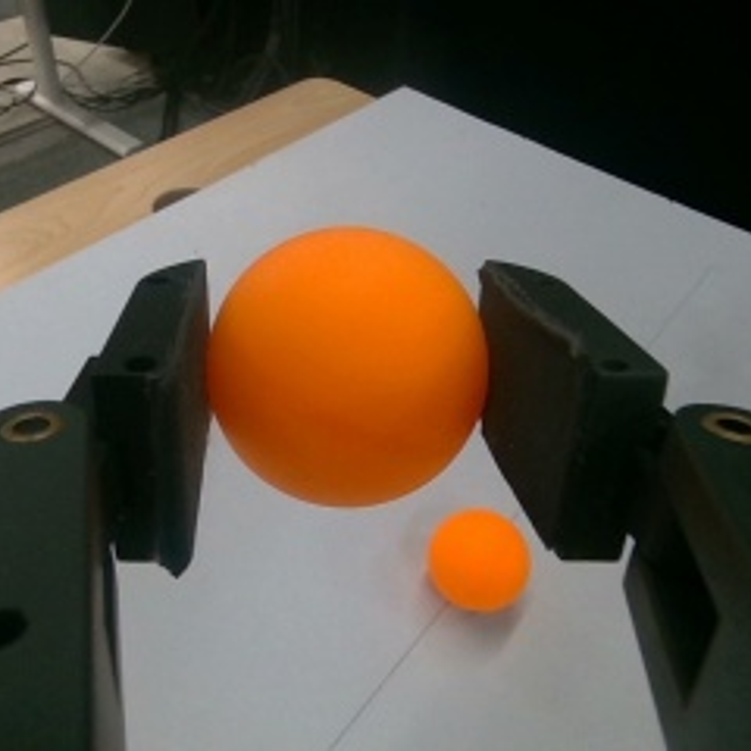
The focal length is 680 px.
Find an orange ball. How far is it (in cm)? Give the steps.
Location: (477, 546)
Endpoints: (442, 524), (515, 597)
Apparent span = sqrt((515 - 442)^2 + (597 - 524)^2) = 103 px
Actual span: about 3.8 cm
Distance = focal length * actual span / apparent span = 680 * 3.8 / 103 = 25.1 cm
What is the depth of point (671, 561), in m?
0.077
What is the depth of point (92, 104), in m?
2.051
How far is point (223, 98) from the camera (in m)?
1.940
